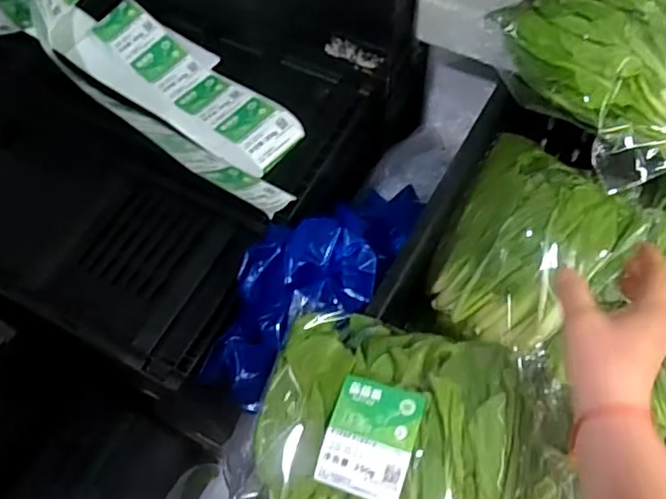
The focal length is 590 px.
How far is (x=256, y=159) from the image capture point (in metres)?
0.600

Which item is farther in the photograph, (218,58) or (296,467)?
(218,58)

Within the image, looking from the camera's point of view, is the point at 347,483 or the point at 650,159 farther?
the point at 650,159

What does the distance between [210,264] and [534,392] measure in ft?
1.074

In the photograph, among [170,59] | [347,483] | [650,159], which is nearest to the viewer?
[347,483]

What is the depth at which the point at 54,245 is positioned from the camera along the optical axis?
0.595 meters

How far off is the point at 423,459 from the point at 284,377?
0.392 feet

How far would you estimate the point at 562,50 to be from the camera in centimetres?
48.4

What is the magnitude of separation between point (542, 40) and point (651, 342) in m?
0.259

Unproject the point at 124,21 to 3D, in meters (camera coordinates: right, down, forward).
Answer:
(-0.249, -0.270, 0.708)

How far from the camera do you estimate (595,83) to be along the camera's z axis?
477mm

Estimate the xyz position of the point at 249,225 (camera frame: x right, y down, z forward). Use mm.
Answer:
(-84, -23, 591)

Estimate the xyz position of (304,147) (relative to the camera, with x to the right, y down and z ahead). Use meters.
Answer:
(-0.031, -0.110, 0.644)

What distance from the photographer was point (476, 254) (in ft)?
1.963

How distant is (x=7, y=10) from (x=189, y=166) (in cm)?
33.5

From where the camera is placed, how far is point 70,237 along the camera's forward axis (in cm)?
60.4

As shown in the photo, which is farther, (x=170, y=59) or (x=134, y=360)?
(x=170, y=59)

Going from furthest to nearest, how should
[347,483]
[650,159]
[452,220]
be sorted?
[452,220] → [650,159] → [347,483]

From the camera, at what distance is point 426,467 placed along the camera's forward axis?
0.396 metres

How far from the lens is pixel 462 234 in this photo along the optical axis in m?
0.617

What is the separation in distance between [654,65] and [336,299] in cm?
32.0

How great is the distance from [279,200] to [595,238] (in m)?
0.296

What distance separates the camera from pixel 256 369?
50.0cm
